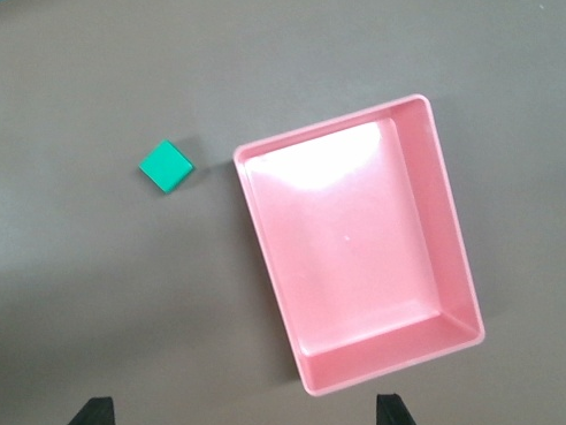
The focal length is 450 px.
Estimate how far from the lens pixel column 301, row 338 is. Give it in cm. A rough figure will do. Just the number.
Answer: 64
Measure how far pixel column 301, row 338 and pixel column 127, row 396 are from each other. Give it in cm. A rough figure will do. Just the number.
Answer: 27
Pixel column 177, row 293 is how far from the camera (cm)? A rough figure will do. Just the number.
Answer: 62
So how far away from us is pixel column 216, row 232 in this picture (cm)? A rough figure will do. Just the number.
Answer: 62
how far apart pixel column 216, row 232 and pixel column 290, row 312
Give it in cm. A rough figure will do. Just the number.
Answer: 16
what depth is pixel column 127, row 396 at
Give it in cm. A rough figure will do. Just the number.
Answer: 63
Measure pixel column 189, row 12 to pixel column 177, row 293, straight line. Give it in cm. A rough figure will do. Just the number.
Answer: 38
